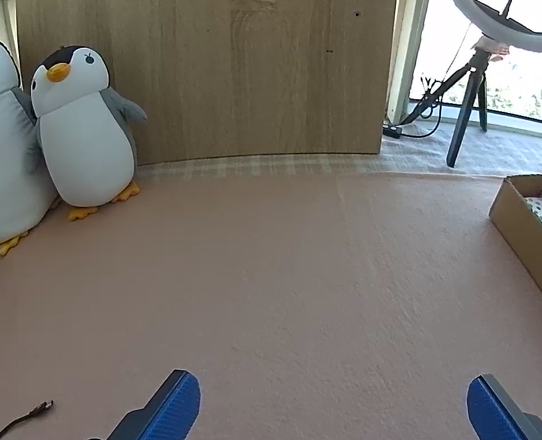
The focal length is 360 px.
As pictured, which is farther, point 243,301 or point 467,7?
point 467,7

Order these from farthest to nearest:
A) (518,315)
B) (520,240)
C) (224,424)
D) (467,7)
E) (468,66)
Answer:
(468,66)
(467,7)
(520,240)
(518,315)
(224,424)

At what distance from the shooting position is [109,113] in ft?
1.304

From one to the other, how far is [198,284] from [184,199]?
0.140m

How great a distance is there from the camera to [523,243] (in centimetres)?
33.3

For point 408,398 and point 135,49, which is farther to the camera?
point 135,49

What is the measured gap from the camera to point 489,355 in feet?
0.859

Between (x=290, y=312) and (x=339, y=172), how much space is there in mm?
234

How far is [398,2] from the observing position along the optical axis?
17.90 inches

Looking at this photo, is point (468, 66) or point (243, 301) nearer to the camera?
point (243, 301)

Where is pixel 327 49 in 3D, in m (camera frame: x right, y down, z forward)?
(0.065, -0.230, 0.432)

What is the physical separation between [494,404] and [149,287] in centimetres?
33.0

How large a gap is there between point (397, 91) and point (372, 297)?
1.269ft

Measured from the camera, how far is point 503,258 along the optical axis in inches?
13.67

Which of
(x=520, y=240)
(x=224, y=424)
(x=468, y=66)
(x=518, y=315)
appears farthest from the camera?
(x=468, y=66)

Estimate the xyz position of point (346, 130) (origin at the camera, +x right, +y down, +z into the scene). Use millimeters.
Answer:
(103, -130, 493)

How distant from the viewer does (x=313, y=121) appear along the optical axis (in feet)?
1.601

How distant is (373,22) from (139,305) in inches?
17.26

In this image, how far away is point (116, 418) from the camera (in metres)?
0.244

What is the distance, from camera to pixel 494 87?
1.925 feet

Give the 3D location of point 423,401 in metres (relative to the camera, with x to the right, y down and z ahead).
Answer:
(0.121, 0.145, 0.240)

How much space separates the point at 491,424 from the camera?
0.234 feet

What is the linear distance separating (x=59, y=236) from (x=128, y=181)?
0.118 metres
